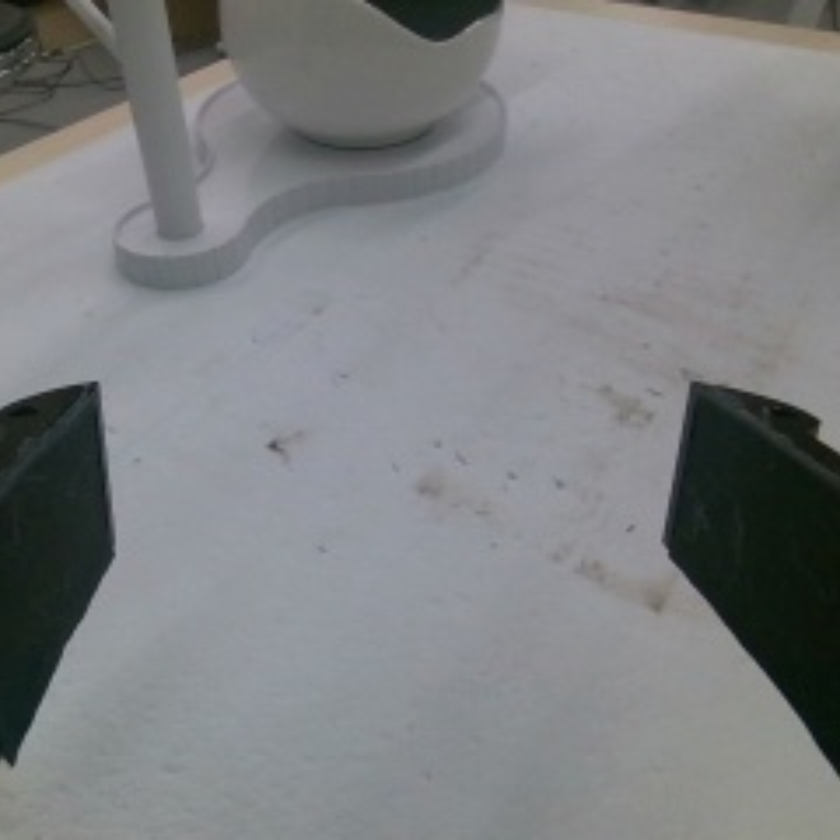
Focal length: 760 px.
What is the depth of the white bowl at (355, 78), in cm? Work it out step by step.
Real size: about 11.6 cm
Opposite edges: (236, 73), (481, 73)
Apparent size = 481 - 236 = 245 px
Depth = focal length * real size / apparent size = 760 * 11.6 / 245 = 36.0 cm
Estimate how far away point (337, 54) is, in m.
0.326
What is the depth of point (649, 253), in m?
0.322
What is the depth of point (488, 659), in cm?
18.9
